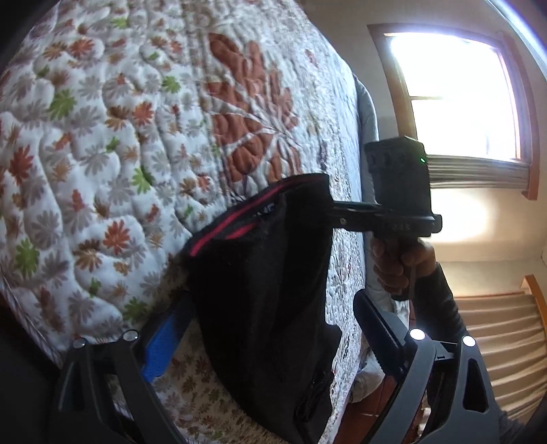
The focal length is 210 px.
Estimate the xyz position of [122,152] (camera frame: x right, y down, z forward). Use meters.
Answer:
(-0.069, -0.036, 0.072)

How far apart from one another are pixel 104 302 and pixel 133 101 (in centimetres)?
9.5

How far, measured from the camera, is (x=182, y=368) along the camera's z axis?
100 mm

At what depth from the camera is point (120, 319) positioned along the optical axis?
7.1 cm

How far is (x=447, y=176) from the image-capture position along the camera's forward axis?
1.393 m

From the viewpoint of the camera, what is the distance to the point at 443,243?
1.832m

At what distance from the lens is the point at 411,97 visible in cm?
138.1

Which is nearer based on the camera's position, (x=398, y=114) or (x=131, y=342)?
(x=131, y=342)

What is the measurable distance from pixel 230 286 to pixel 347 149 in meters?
0.868

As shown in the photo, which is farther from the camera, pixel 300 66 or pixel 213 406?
pixel 300 66

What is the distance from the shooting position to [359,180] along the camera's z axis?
101.7cm

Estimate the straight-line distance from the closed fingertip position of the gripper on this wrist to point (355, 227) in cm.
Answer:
8.8

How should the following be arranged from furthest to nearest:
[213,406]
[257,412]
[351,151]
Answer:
[351,151] → [257,412] → [213,406]

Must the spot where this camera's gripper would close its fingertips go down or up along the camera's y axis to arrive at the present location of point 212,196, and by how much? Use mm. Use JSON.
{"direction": "up", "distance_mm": 58}

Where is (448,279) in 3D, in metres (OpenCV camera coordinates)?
(1.945, 0.529, 1.686)

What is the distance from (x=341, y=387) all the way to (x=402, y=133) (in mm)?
2054

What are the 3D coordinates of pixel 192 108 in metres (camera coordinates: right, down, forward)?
(-0.050, -0.078, 0.108)

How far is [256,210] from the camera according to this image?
15.9 cm

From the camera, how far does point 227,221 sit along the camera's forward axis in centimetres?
13.8

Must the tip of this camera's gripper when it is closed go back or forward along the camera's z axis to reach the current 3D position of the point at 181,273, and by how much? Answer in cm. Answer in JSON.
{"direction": "back", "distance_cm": 2.5}

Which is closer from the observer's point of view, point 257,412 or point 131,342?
point 131,342

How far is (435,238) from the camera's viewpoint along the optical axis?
1.862m

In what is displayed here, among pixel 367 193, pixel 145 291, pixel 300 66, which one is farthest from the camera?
pixel 367 193

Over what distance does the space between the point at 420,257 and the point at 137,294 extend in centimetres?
26.2

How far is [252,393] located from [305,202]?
167 mm

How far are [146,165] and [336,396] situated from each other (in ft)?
2.621

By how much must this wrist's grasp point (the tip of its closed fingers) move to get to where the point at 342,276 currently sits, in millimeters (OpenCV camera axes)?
(165, 71, 345)
